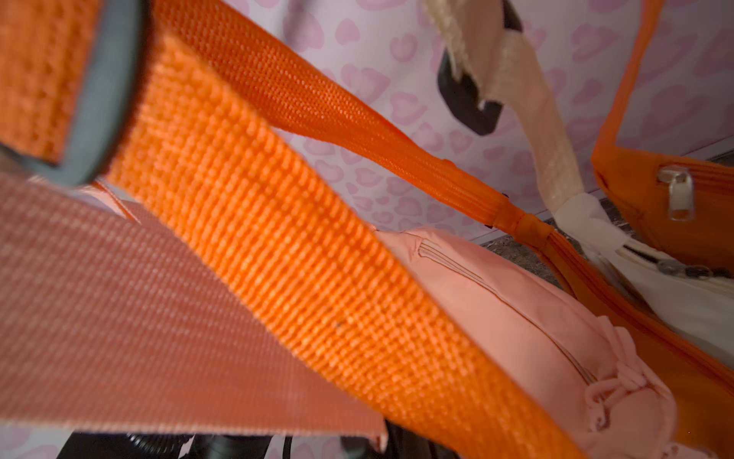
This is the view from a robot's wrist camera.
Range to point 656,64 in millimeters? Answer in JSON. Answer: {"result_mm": 294}
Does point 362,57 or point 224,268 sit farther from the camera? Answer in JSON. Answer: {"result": "point 362,57"}
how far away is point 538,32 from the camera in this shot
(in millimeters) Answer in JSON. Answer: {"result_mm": 339}
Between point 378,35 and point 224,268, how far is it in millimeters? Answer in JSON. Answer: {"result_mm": 490}
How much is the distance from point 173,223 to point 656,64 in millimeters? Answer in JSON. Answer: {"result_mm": 476}
